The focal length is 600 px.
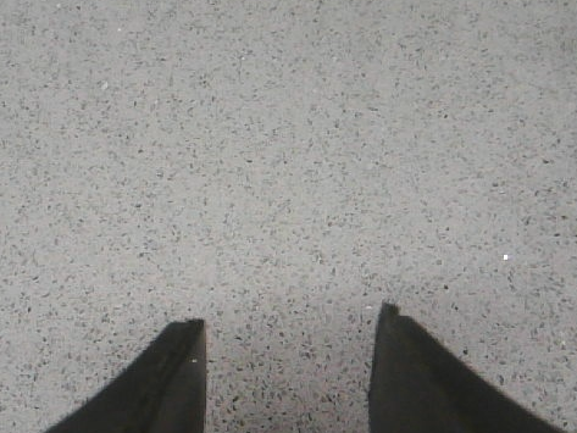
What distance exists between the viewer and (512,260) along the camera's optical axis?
310mm

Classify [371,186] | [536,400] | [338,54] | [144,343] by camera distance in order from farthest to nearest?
1. [338,54]
2. [371,186]
3. [144,343]
4. [536,400]

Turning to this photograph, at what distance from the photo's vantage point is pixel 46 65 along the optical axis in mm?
381

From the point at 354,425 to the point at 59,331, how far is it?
15.6 cm

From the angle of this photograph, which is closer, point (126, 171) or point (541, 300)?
point (541, 300)

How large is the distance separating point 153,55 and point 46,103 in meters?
0.07

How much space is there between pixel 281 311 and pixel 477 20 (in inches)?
8.71

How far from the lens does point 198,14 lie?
1.283 ft

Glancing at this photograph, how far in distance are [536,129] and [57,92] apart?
0.937 feet

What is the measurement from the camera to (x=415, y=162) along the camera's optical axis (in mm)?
337

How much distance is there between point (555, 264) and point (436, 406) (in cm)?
25.0

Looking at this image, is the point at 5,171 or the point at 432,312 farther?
the point at 5,171

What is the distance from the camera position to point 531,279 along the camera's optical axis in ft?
1.00

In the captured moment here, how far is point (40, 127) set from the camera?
0.36 metres

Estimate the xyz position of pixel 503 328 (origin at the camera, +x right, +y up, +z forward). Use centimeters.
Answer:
(10.6, -5.5, 29.6)

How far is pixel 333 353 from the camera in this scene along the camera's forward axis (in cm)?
29.6

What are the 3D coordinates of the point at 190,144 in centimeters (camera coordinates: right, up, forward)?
(-5.7, 4.2, 35.1)

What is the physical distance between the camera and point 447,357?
0.10 metres

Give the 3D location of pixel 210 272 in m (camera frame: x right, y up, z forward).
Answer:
(-0.041, -0.030, 0.317)

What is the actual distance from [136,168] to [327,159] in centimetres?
11.1

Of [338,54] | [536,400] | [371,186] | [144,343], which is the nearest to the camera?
[536,400]

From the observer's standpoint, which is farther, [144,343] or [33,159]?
[33,159]

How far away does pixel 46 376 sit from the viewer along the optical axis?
0.30 m
